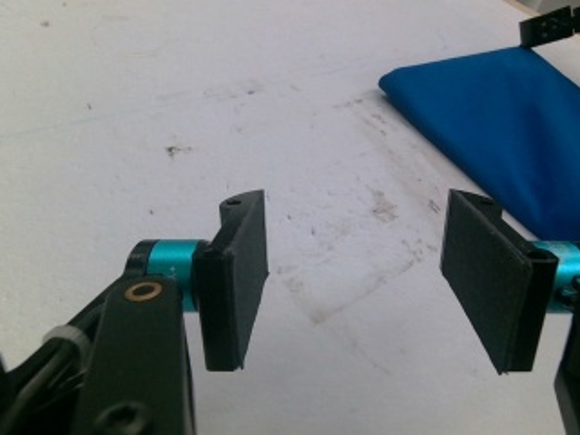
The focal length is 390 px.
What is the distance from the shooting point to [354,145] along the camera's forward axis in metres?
0.24

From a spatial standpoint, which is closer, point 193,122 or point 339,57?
point 193,122

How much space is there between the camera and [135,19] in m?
0.31

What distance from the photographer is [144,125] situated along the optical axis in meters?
0.23

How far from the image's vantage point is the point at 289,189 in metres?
0.21

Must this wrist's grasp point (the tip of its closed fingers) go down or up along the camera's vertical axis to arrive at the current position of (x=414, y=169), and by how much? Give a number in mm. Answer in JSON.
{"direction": "up", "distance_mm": 31}

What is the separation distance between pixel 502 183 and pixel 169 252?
0.22 meters

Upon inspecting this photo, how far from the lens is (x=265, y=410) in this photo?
0.449ft

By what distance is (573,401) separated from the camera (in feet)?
0.22

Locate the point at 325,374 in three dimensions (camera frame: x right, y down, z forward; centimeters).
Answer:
(1.4, 5.9, 14.8)

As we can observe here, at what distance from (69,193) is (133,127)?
0.178 ft

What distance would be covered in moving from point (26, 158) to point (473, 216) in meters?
0.20

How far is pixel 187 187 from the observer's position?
200 millimetres

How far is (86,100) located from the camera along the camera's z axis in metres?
0.23

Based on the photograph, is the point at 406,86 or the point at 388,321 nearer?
the point at 388,321

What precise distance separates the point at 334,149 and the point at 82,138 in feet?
0.45

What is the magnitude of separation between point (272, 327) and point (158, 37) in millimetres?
238

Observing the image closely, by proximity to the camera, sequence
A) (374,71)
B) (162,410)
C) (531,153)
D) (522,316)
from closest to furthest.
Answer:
(162,410)
(522,316)
(531,153)
(374,71)

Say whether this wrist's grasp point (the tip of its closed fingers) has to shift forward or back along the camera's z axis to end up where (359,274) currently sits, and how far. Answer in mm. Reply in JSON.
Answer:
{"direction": "forward", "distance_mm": 69}

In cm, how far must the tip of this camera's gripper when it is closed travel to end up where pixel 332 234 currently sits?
8.3

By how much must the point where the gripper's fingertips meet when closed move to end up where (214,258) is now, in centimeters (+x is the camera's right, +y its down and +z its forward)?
(-3.3, 0.6, -3.4)

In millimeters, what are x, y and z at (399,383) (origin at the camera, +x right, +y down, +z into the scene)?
(42, 64, 149)

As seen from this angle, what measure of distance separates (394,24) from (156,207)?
0.32 metres

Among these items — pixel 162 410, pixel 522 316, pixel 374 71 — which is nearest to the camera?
pixel 162 410

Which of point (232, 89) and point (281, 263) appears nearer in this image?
point (281, 263)

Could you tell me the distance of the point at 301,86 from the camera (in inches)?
10.96

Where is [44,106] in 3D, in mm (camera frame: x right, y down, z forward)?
(-134, -61, 225)
